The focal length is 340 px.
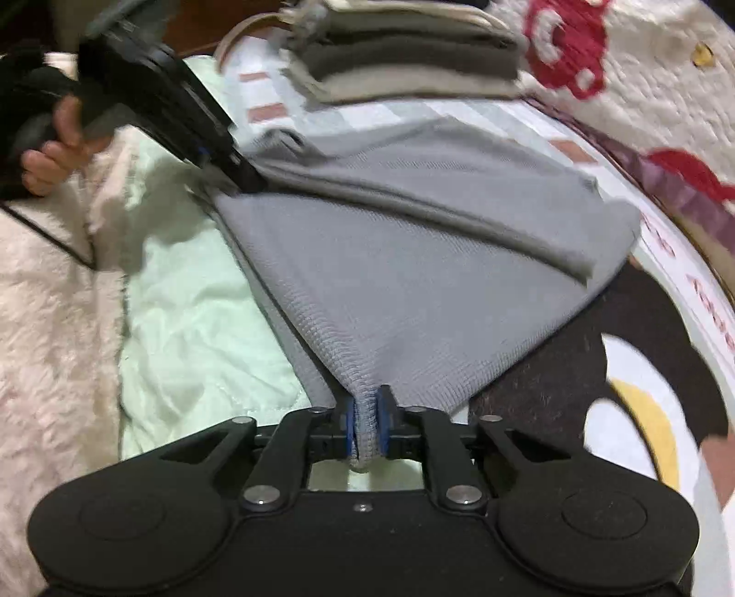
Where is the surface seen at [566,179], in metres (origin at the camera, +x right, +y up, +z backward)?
(0.211, 0.145, -0.284)

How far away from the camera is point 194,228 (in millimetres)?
243

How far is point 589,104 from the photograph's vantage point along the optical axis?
371mm

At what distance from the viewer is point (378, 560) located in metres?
0.043

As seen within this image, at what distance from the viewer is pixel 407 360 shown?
172 millimetres

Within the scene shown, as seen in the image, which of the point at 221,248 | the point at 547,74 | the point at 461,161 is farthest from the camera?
the point at 547,74

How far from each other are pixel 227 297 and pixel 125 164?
0.277m

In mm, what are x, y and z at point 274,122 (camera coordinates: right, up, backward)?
(-113, 261, -391)

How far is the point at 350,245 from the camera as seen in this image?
214 millimetres

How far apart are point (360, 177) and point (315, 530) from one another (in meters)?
0.227

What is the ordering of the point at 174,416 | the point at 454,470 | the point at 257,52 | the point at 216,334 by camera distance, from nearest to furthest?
the point at 454,470
the point at 174,416
the point at 216,334
the point at 257,52

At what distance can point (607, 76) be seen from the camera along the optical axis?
0.311m

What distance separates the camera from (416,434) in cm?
9.4

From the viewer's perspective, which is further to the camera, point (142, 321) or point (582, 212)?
point (582, 212)

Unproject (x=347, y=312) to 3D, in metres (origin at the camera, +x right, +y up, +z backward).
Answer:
(-0.006, 0.004, -0.184)

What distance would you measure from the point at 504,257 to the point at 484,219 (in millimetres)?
29

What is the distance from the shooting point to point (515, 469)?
0.063 meters

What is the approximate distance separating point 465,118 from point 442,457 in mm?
471

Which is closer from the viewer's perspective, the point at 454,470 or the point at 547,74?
the point at 454,470

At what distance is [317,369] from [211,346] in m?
0.070

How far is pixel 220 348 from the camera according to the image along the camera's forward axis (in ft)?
0.618

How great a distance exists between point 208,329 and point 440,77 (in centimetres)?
48.2

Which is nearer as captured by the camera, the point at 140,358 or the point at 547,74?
the point at 140,358
